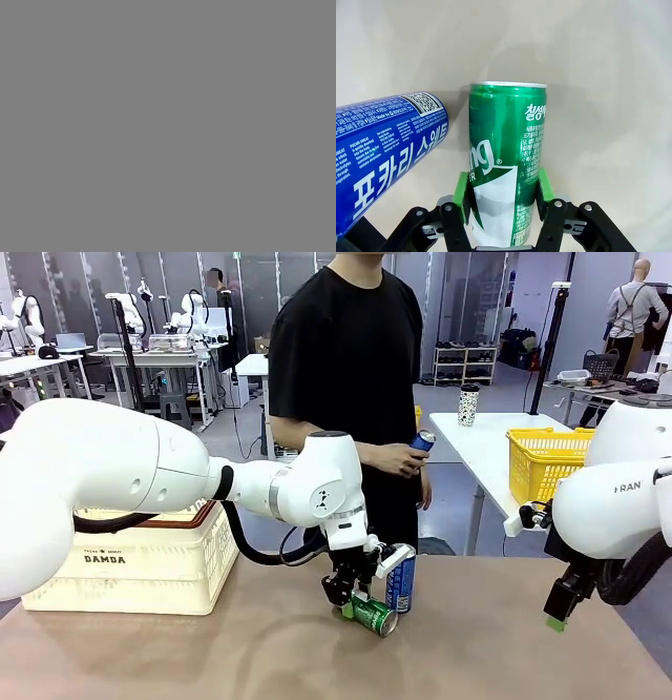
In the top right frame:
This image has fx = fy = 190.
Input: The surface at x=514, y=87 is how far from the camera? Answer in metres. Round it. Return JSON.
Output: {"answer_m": 0.10}
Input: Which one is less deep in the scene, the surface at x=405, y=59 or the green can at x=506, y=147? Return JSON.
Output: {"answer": "green can at x=506, y=147"}
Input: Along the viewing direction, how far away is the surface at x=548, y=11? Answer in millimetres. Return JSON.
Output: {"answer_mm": 132}
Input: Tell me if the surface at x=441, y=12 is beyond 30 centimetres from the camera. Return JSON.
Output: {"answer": false}
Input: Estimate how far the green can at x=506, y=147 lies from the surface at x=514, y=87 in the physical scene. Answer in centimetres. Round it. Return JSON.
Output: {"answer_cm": 3}
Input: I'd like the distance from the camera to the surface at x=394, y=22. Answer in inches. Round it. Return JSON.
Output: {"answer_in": 6}
